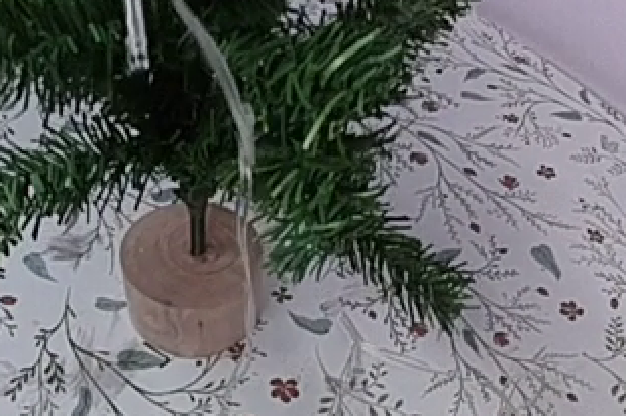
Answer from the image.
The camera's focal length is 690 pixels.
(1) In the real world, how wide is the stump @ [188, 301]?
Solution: 7 centimeters.
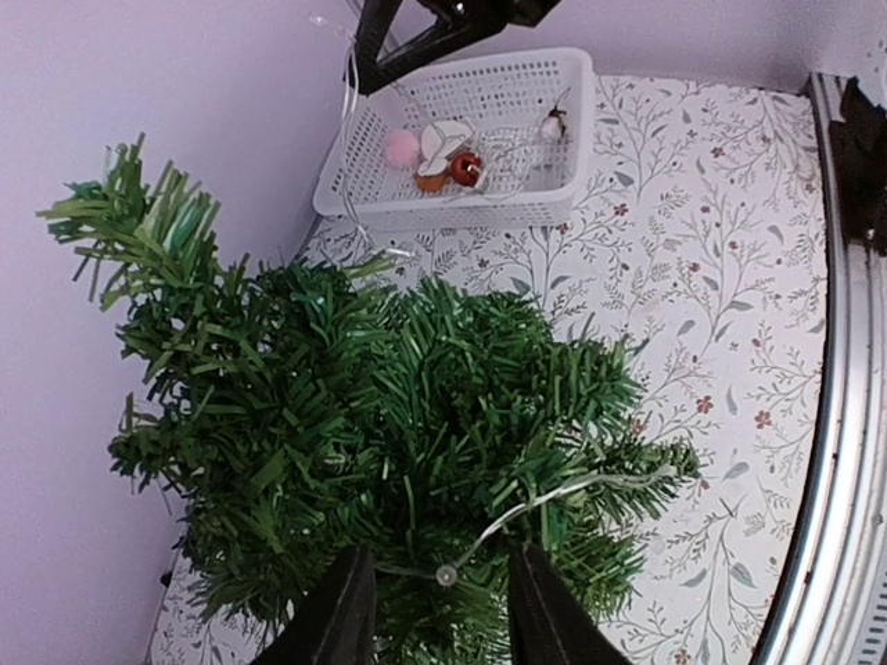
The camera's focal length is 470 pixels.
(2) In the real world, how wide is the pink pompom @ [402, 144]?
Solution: 5 centimeters.
